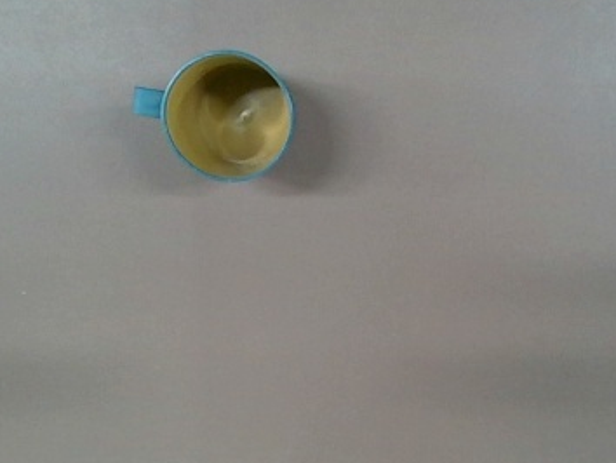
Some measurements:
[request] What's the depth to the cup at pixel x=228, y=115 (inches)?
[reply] That's 20.4 in.
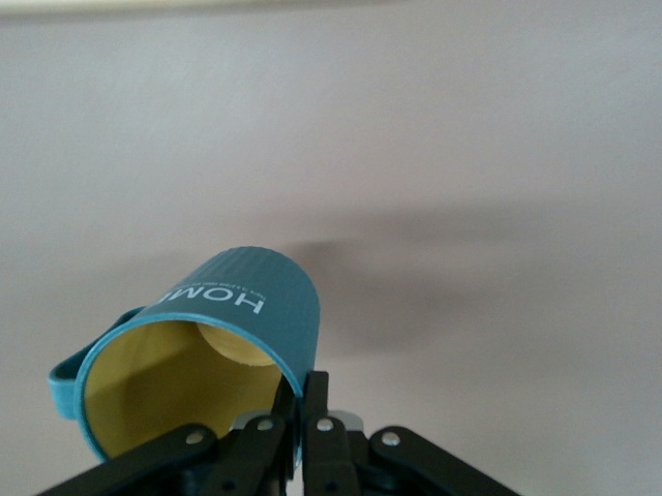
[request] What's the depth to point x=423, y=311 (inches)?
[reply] That's 13.8 in.
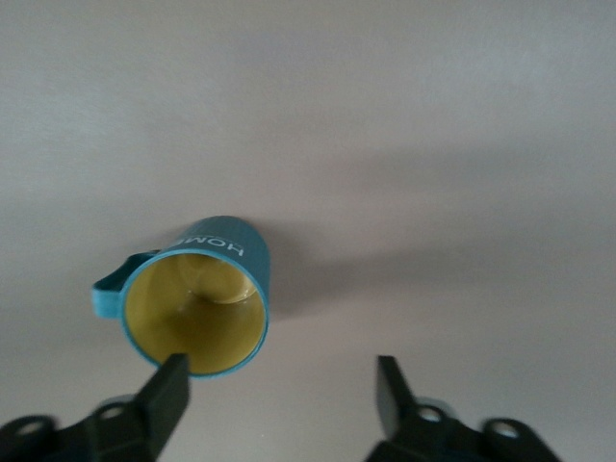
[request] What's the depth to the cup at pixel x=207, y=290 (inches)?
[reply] That's 12.1 in.
